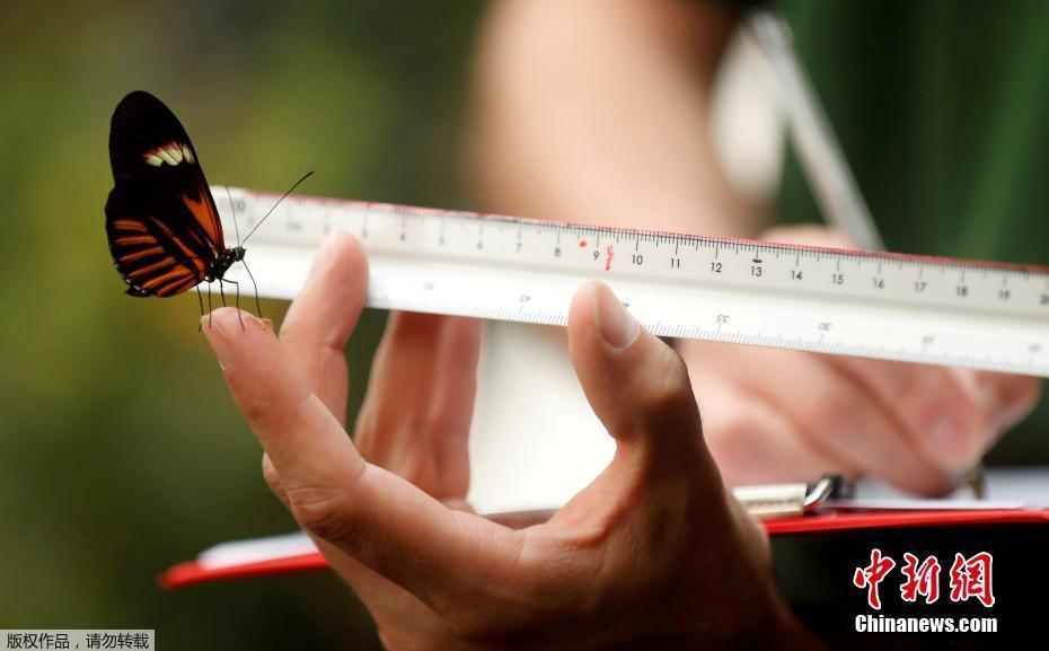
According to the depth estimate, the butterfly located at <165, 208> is 30 centimetres from the camera.
